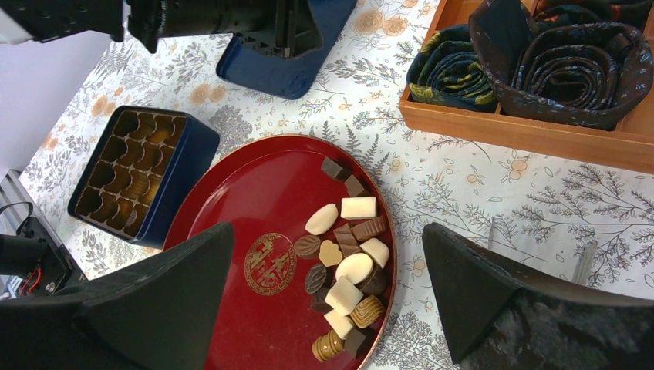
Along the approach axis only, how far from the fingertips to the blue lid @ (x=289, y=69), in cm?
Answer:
34.9 cm
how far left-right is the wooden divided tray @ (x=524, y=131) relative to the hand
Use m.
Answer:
0.166 m to the right
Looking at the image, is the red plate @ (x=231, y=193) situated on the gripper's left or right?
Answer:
Left
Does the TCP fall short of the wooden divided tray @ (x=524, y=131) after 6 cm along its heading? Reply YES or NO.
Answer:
YES
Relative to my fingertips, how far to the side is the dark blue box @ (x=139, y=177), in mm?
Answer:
276 mm to the left
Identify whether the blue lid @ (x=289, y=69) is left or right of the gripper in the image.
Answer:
Left
